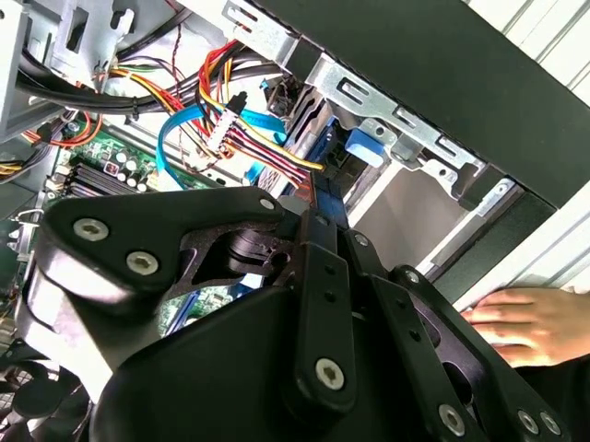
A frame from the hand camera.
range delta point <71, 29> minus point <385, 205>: -2.7 inches
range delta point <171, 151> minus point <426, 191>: 2.9 inches
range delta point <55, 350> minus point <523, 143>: -2.6 inches
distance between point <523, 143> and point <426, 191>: 3.8 inches
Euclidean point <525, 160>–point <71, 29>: 10.0 inches
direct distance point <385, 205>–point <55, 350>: 9.6 inches
